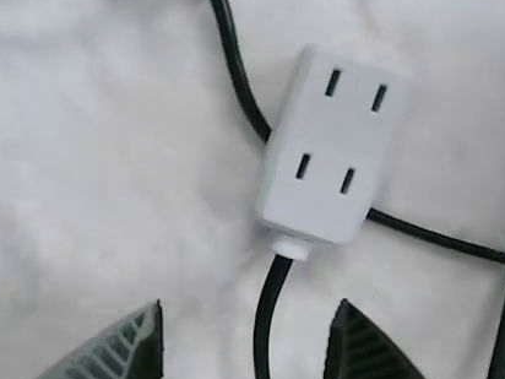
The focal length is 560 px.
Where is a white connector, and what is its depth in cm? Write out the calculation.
Position in the image: (325, 173)
Edges: (298, 238), (360, 64)
Apparent size = sqrt((360 - 298)**2 + (238 - 64)**2) = 185 px
True size ~ 4.7 cm
Depth = focal length * true size / apparent size = 560 * 4.7 / 185 = 14.2 cm
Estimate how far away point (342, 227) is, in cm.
14.7
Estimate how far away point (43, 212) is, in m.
0.172
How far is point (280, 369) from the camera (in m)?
0.172
